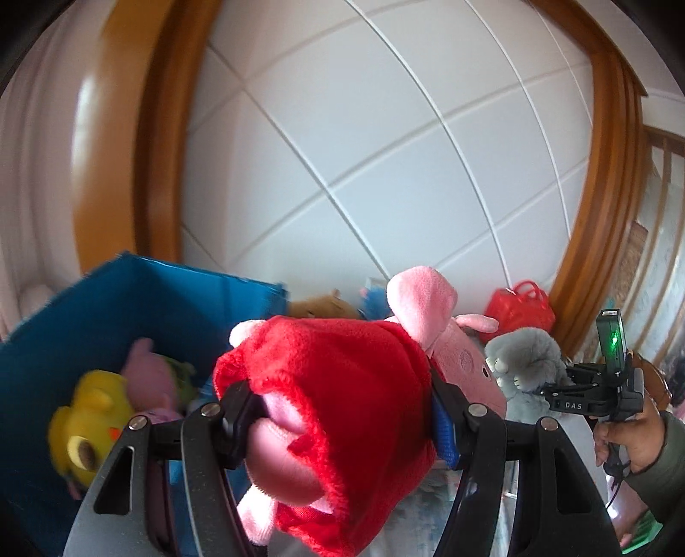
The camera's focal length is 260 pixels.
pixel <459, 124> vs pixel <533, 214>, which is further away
Pixel <533, 214>
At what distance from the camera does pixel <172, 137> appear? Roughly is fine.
0.49 meters
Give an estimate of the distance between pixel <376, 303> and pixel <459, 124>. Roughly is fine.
0.62 meters
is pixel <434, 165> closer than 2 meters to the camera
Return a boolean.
True
